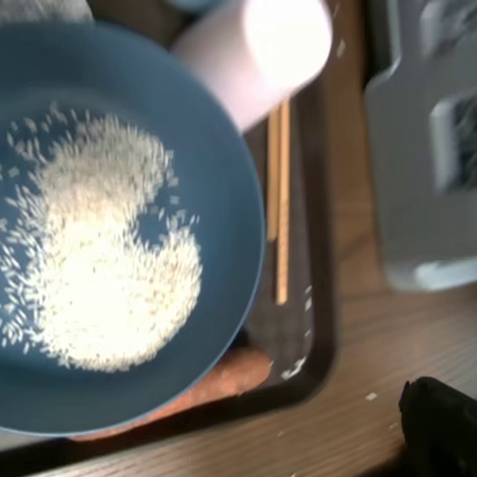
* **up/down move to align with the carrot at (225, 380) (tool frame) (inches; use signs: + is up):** -4.6
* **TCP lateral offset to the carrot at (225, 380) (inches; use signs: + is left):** -0.8
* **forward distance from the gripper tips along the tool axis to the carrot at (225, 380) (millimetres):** 131
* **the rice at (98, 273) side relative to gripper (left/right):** left
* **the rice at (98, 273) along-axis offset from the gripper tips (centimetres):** 14.6
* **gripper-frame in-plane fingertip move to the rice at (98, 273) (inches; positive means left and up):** (2.1, -2.0)
